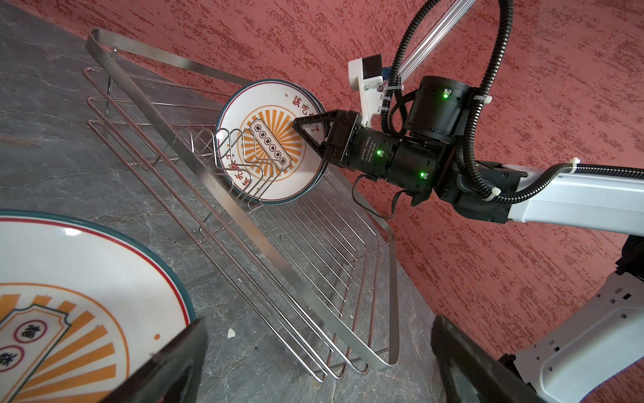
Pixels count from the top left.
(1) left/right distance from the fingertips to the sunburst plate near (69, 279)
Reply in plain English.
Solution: Lining my fingers up with the sunburst plate near (69, 279) takes a sideways move of 6.8 inches to the left.
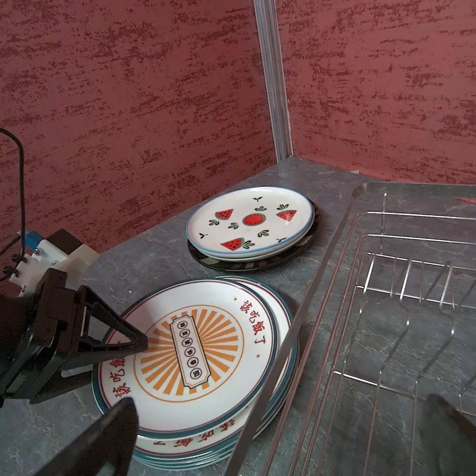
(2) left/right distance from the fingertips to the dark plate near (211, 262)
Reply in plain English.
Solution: Lining my fingers up with the dark plate near (211, 262) takes a sideways move of 3.5 inches to the left.
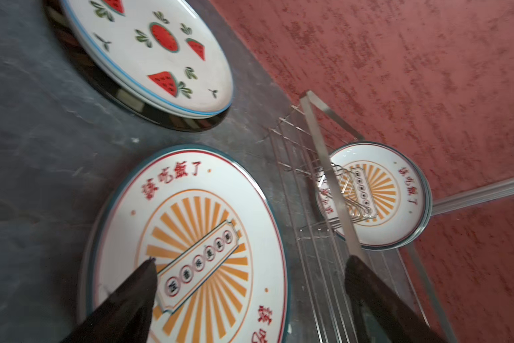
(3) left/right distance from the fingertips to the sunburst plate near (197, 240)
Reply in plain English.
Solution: Lining my fingers up with the sunburst plate near (197, 240) takes a sideways move of 1.8 inches to the left.
